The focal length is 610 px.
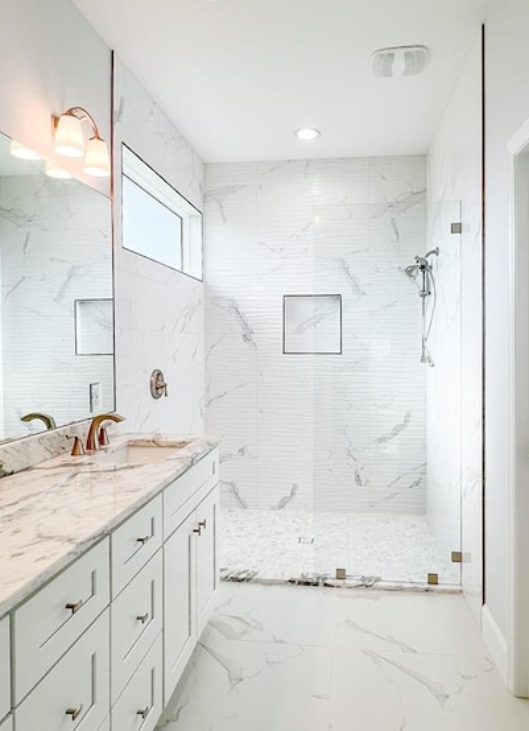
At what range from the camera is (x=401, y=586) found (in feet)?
10.7

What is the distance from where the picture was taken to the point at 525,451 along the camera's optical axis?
7.27 ft

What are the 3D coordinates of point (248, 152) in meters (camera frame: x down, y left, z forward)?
(-1.53, 0.12, 4.37)

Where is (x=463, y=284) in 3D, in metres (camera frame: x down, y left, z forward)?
(-0.41, -1.00, 3.13)

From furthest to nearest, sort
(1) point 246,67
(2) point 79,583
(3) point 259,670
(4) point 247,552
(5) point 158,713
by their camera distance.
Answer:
(4) point 247,552
(1) point 246,67
(3) point 259,670
(5) point 158,713
(2) point 79,583

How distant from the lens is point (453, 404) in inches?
134

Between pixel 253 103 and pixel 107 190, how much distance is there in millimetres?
1236

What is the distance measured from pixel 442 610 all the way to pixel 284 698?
43.7 inches

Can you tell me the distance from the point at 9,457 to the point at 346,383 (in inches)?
96.8

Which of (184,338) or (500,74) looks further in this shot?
(184,338)

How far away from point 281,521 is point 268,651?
5.30ft

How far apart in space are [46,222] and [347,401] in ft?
7.72

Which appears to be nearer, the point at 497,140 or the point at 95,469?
the point at 95,469

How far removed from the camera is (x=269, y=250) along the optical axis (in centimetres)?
455

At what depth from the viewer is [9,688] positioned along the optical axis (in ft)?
3.37

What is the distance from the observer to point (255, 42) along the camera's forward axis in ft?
9.07

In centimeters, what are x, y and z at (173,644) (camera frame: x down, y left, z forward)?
(93, 30, 203)

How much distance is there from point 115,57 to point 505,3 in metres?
1.69

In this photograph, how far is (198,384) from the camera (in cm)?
443

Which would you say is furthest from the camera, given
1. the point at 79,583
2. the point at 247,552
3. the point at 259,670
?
the point at 247,552

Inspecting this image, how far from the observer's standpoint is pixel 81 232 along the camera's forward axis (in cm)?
247

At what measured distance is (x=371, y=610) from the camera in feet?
9.83

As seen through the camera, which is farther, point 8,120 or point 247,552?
point 247,552
